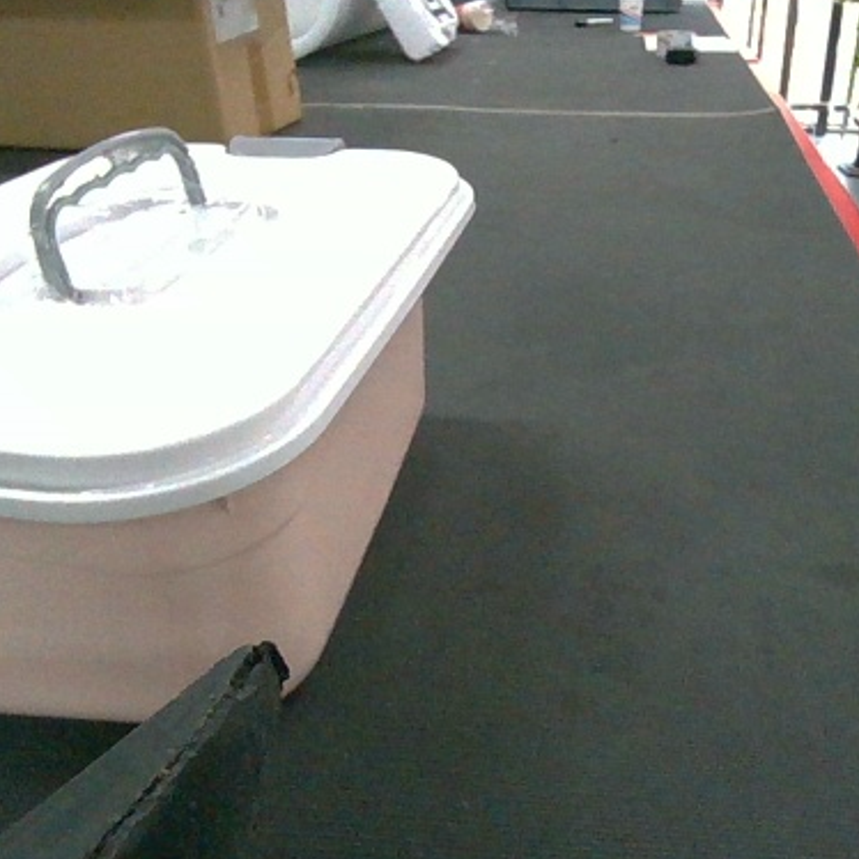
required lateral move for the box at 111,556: left
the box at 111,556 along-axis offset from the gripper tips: 16.5 cm
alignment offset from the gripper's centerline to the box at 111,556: 15.7 cm left, 10.6 cm down
